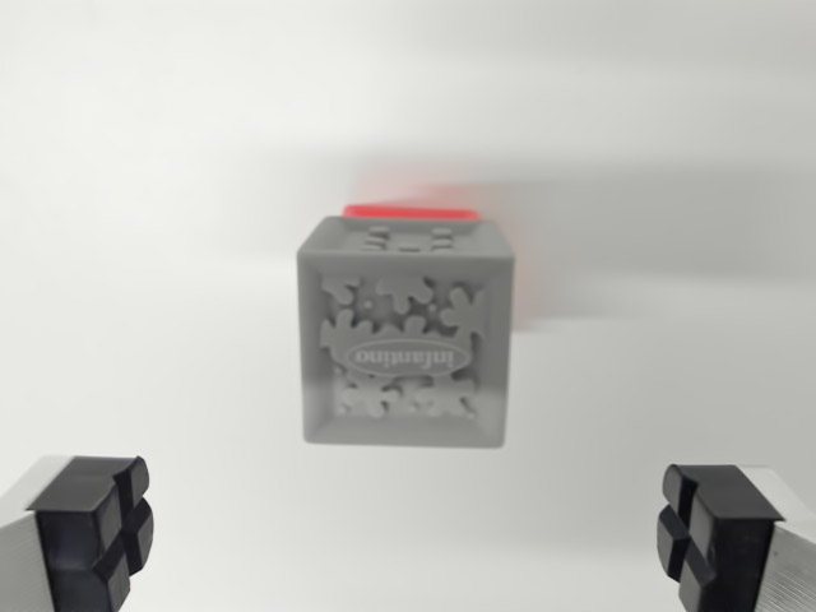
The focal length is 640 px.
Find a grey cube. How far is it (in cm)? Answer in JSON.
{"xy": [406, 298], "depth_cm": 16.4}
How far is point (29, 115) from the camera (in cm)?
25.8
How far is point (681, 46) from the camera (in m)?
0.245
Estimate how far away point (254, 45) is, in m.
0.249
